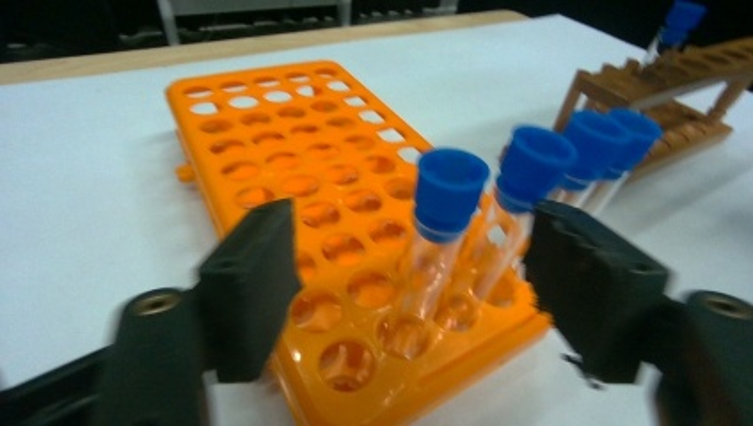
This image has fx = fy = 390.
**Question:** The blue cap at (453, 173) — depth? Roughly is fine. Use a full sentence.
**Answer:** From where the picture was taken, the blue cap at (453, 173) is about 91 millimeters away.

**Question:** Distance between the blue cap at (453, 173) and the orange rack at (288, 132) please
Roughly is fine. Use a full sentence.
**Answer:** The orange rack at (288, 132) lies at a distance from the blue cap at (453, 173) of about 152 millimeters.

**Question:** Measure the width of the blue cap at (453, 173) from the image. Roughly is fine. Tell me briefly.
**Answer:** The blue cap at (453, 173) measures 14 millimeters across.

